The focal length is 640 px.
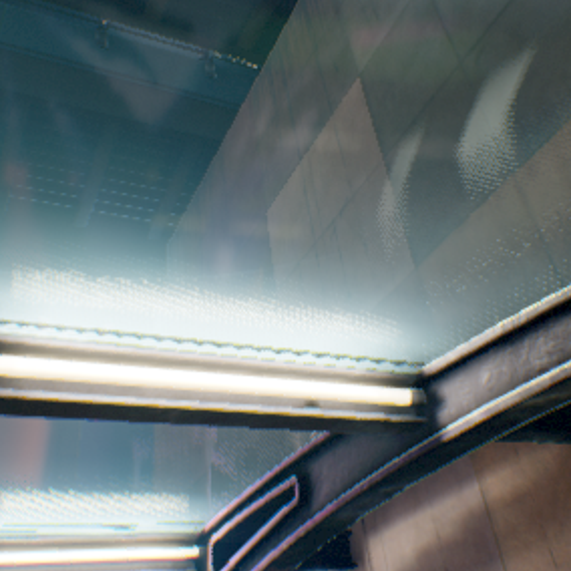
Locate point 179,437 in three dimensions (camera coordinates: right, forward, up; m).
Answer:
(-1.99, 12.71, -2.76)

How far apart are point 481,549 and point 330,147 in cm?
514

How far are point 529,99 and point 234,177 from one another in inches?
291

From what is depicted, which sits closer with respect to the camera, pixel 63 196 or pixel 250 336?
pixel 250 336

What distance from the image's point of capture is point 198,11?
1092cm

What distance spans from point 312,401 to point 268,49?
9921 mm

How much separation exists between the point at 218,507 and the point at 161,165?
23.8 feet

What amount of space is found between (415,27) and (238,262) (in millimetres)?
5384

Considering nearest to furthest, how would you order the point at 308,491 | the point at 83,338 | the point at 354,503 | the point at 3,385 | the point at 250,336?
the point at 3,385 → the point at 354,503 → the point at 308,491 → the point at 250,336 → the point at 83,338

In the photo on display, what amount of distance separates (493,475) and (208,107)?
1062cm

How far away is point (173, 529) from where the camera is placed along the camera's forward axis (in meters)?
12.2

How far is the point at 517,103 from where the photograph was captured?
5464 millimetres

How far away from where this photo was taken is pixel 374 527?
674 centimetres

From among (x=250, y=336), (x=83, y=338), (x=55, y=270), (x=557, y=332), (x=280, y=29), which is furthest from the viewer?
(x=83, y=338)

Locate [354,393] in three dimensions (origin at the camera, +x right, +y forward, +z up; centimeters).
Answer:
(36, 342, -53)

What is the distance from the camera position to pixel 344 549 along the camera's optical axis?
706 cm

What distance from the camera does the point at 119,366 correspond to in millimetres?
2931

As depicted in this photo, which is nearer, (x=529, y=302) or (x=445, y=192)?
(x=529, y=302)

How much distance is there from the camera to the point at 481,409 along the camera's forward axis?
10.8 feet

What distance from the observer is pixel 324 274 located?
831 cm

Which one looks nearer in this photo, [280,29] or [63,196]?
[280,29]

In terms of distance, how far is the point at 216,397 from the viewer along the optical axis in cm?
314

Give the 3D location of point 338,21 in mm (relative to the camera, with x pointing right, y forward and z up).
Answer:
(773, 8853, 3850)
